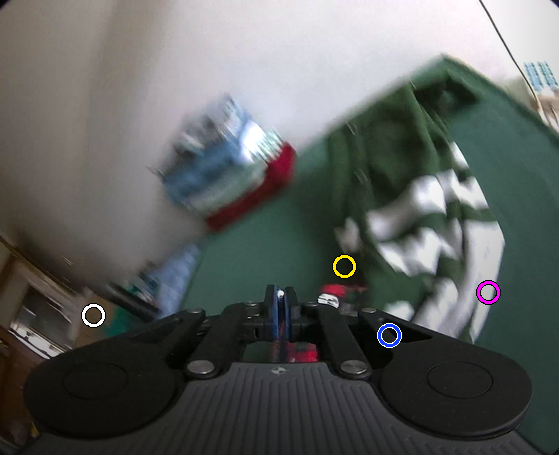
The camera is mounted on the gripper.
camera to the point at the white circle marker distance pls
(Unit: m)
1.136m
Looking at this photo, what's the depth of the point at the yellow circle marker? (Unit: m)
0.279m
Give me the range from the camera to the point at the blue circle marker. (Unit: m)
0.070m
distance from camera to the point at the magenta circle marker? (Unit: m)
0.146m
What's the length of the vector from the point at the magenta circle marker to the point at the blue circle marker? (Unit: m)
0.145m
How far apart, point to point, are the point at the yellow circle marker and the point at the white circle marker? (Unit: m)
1.472m
